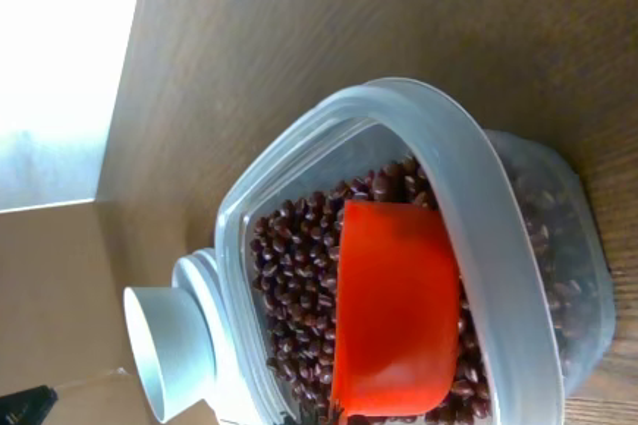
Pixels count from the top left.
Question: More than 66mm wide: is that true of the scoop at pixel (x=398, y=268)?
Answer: no

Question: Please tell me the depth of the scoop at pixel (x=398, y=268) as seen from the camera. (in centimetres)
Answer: 11.0

